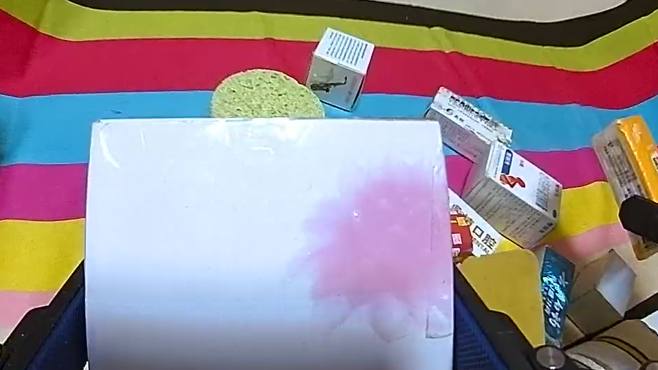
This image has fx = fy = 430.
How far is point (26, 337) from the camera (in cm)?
7.3
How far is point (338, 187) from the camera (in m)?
0.095
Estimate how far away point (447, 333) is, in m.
0.087
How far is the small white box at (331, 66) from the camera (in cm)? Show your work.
Physical size ≈ 3.9 cm
Opposite edges: (311, 60), (363, 78)
Apparent size = √((363 - 311)² + (78 - 60)²) = 55 px
Distance = focal length · physical size / apparent size = 430 · 3.9 / 55 = 30.5 cm
